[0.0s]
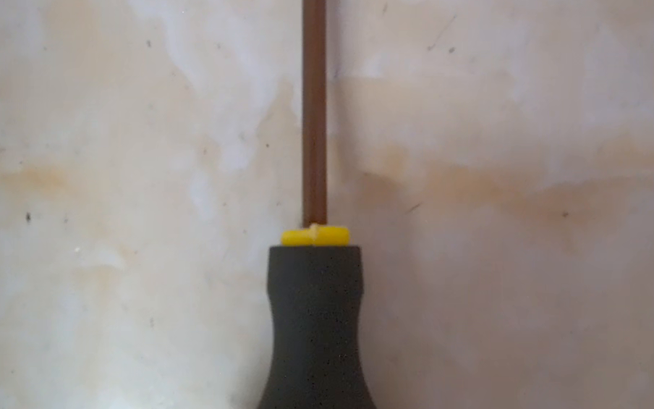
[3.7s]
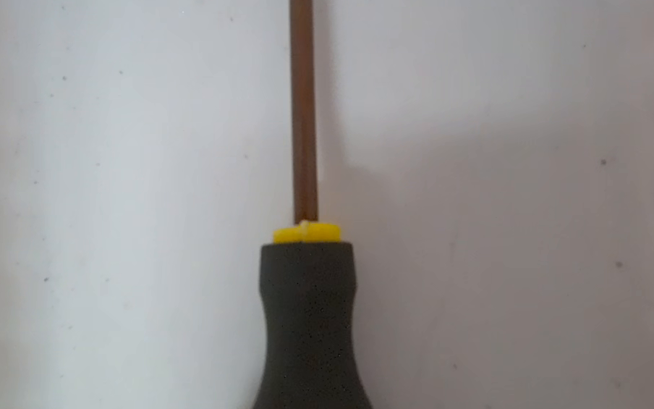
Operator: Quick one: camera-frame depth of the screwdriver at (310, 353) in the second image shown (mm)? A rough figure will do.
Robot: The depth is 87 mm.
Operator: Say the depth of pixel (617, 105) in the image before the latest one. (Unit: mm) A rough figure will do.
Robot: I'd estimate 98 mm.
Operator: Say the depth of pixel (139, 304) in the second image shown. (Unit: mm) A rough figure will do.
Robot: It's about 111 mm away.
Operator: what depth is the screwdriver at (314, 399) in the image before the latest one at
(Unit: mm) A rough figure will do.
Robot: Its depth is about 88 mm.
